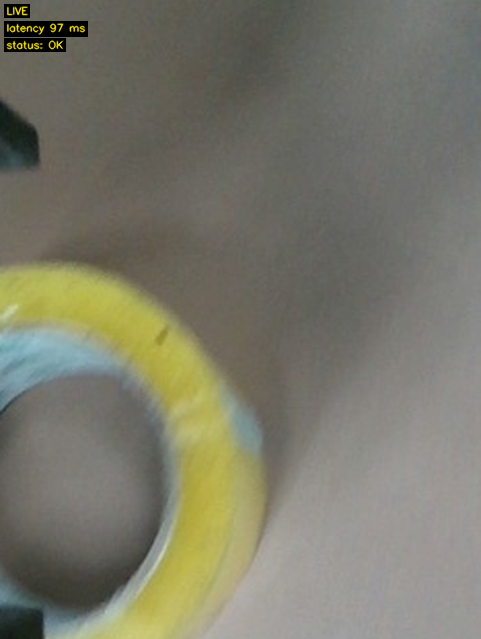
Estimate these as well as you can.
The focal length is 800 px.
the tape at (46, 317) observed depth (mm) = 209
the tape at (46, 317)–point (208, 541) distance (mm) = 70
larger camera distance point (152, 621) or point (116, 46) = point (116, 46)
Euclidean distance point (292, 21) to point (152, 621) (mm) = 188
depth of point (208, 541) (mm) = 190
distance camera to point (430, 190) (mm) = 247
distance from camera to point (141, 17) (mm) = 275
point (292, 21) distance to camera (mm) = 267
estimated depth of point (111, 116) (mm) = 268
